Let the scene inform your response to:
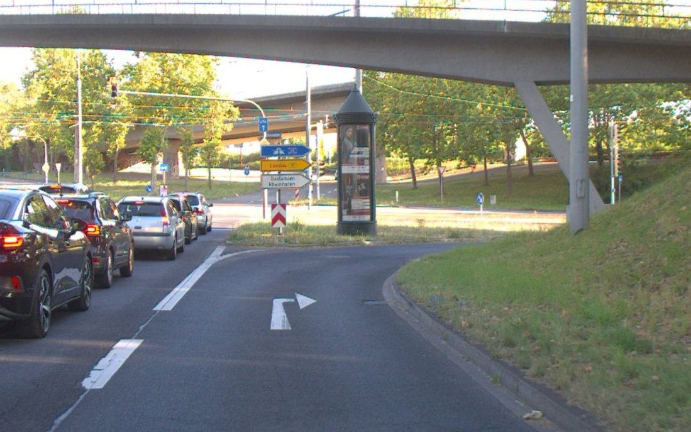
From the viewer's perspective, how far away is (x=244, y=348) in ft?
32.4

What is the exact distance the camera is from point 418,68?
95.0 ft

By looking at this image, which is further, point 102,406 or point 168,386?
point 168,386

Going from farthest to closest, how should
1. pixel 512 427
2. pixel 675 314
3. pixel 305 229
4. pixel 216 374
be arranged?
pixel 305 229 → pixel 675 314 → pixel 216 374 → pixel 512 427

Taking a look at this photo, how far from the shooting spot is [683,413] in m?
6.12

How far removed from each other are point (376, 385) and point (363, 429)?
1.54m

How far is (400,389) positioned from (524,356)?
1217mm

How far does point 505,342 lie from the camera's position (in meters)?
9.30

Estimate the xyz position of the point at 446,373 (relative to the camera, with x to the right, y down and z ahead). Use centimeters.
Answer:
(86, 128, 880)

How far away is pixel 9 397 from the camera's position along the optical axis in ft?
23.7

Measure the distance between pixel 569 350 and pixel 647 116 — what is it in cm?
7466

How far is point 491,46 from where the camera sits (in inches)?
1125

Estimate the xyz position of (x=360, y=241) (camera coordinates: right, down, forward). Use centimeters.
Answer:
(50, 80, 3450)

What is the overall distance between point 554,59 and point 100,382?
22420 mm

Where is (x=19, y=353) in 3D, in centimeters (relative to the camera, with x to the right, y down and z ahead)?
(-310, 124, 950)

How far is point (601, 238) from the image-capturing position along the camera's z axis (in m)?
17.4

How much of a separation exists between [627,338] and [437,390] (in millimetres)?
2143

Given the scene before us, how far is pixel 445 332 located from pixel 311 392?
376 cm

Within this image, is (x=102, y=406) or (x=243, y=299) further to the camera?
(x=243, y=299)

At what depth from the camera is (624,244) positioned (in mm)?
15947

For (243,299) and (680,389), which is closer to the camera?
(680,389)

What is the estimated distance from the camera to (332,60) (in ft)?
96.6

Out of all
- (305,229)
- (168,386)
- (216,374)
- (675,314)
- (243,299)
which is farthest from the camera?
(305,229)
